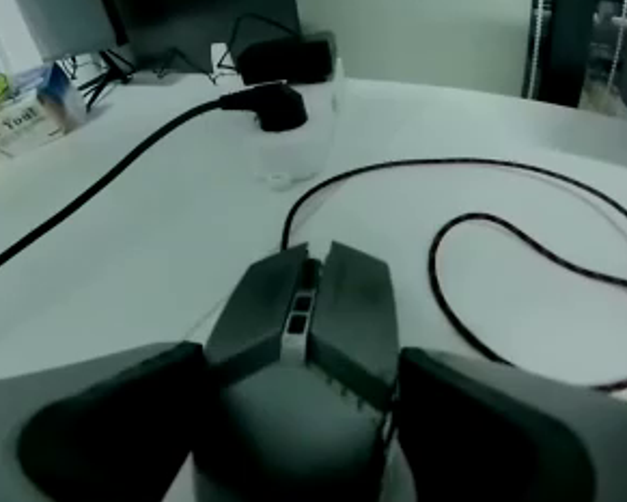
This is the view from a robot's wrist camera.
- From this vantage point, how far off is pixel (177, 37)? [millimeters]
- It's roughly 473 millimeters from the lens.
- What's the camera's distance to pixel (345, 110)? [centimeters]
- It's 29.8 centimeters away.
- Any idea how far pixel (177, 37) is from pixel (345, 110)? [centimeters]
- Around 40.8 centimeters.
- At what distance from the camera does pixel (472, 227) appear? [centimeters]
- It's about 16.9 centimeters away.
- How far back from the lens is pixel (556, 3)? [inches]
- Roughly 12.9 inches.
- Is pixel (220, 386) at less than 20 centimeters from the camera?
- yes
